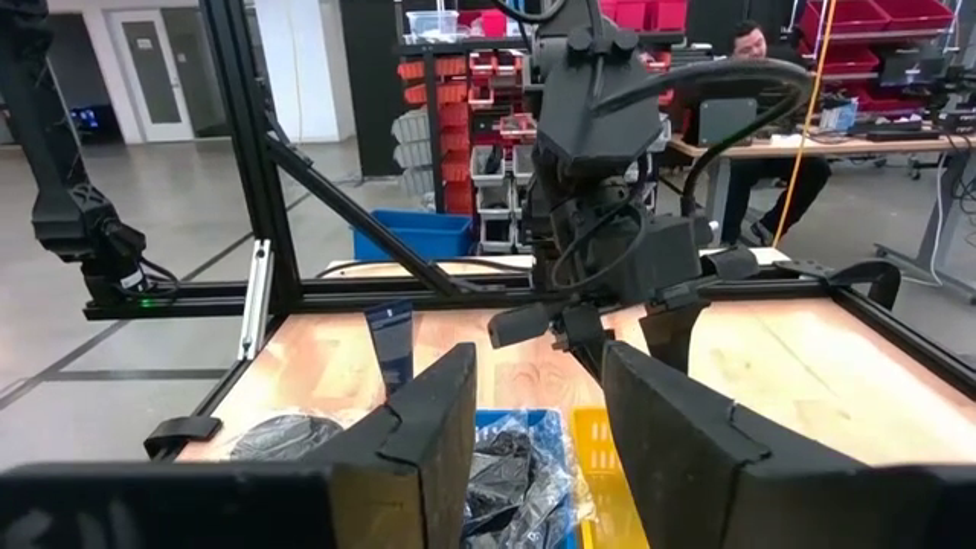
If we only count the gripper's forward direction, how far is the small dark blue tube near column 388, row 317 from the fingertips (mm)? 315 mm
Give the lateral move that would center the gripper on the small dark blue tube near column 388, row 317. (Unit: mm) 105 mm to the left
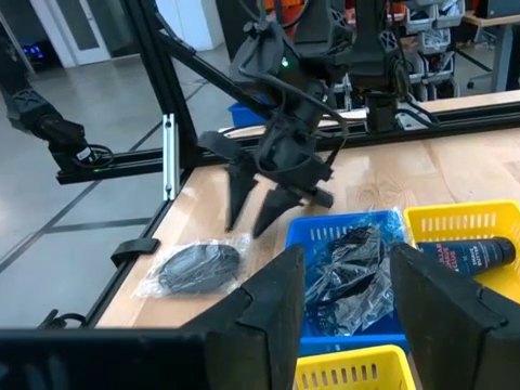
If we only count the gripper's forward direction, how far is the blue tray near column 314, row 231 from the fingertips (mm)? 245 mm
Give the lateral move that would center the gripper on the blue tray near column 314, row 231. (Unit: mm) 9 mm to the left
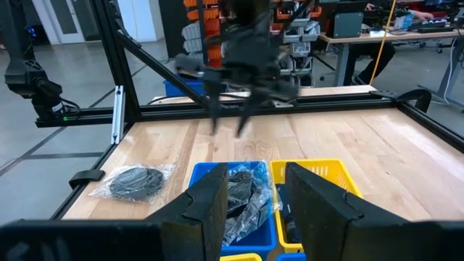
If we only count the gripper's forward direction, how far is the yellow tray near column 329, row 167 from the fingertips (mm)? 231 mm
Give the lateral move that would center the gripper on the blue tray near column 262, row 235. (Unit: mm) 25 mm to the right
